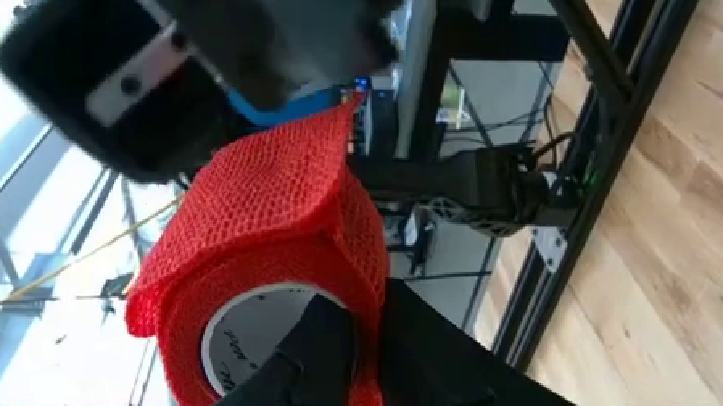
range to the spot at [108, 284] - 390 centimeters
range to the spot at [105, 81] - 15 centimeters
range to the spot at [211, 335] - 10 centimeters
range to the spot at [461, 95] - 361 centimeters
range to the spot at [264, 284] - 10 centimeters
range to the spot at [372, 178] - 55 centimeters
